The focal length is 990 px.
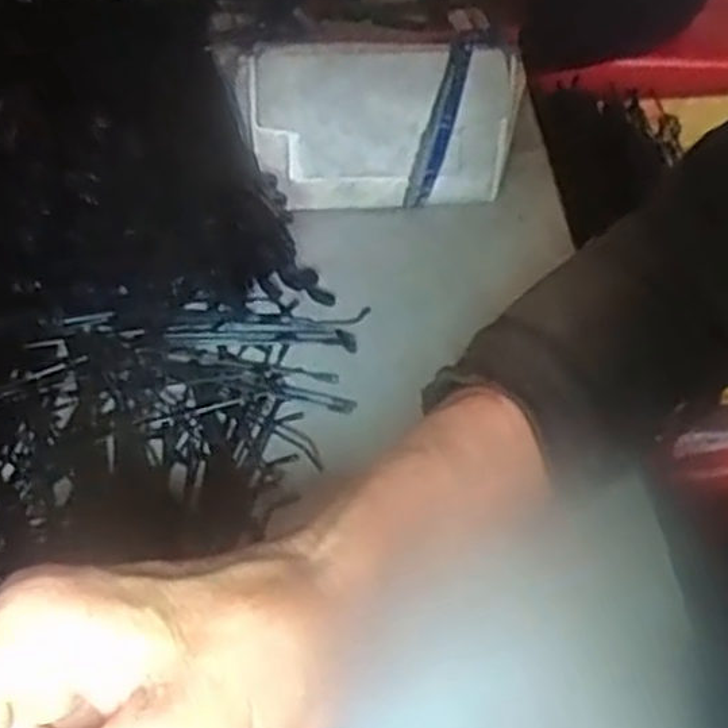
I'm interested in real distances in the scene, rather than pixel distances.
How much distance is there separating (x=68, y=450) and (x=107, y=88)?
0.562 ft

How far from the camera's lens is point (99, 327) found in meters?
0.403

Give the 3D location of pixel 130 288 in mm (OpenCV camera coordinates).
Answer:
(-97, -31, 404)

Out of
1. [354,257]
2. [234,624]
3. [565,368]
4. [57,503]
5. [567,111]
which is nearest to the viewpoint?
[234,624]

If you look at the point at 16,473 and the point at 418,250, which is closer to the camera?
the point at 16,473

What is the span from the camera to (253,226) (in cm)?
40.8

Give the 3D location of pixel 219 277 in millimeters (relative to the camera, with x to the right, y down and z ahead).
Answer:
(-61, -37, 415)

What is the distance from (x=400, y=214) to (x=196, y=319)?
0.115 meters

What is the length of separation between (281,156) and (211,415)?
0.435 ft

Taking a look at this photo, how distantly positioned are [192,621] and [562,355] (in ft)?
0.475

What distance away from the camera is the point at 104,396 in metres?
0.378

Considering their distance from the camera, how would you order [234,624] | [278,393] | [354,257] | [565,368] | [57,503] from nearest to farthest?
[234,624] < [565,368] < [57,503] < [278,393] < [354,257]

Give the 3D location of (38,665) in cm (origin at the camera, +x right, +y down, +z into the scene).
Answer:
(-7.4, 6.8, 22.2)

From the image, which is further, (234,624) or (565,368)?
(565,368)

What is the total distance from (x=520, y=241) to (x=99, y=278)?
0.618ft

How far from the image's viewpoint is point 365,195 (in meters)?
0.460

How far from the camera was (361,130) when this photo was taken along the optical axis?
0.441 meters

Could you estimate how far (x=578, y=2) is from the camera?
94.5 cm

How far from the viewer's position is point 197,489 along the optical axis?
35.3 centimetres

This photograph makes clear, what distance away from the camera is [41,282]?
1.285 ft

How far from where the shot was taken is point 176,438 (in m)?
0.368

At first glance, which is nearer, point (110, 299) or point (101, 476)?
point (101, 476)

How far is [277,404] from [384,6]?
0.743ft
